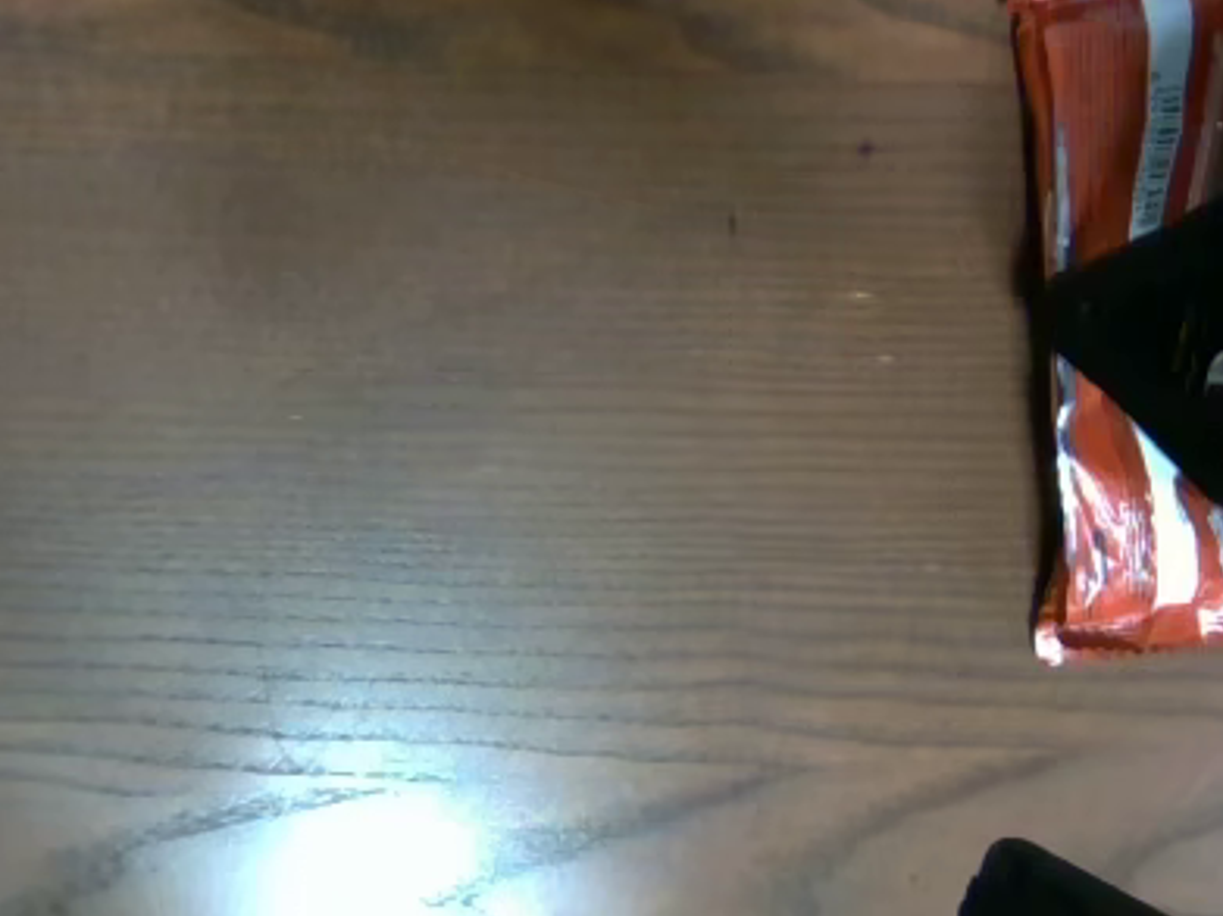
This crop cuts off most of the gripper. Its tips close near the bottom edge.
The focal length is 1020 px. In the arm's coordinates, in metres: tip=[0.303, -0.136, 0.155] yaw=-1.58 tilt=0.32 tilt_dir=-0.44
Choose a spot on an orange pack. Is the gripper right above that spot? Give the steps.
Orange pack: pixel (1121, 32)
Where the gripper would land: (374, 559)
Offset right in the image ≈ 0.184 m
Offset up in the image ≈ 0.131 m
Image right, in the arm's axes = (cos(yaw), sin(yaw)) = (cos(-1.58), sin(-1.58)) = (-0.009, -1.000)
Image up, in the arm's axes = (-sin(yaw), cos(yaw)) = (1.000, -0.009)
Move = offset right × image right + offset up × image up = 0.184 × (-0.009, -1.000) + 0.131 × (1.000, -0.009) = (0.129, -0.185) m
Target = tip + move = (0.303, -0.136) + (0.129, -0.185) = (0.432, -0.321) m
Length of the move = √(0.129² + (-0.185)²) = 0.226 m
Lined up (within 0.02 m)? 0.226 ≥ 0.02, so no
